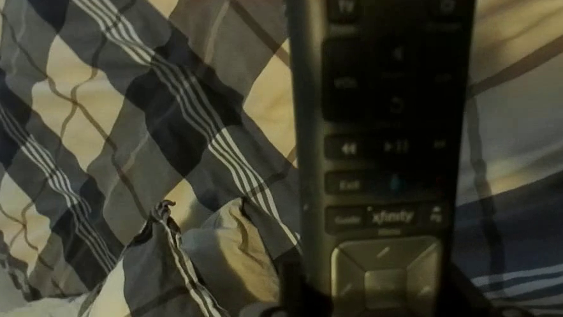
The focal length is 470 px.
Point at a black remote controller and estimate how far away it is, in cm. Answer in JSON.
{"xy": [380, 45], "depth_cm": 11.4}
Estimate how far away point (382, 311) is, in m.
0.14
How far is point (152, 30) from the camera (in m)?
0.55
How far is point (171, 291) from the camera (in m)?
0.43
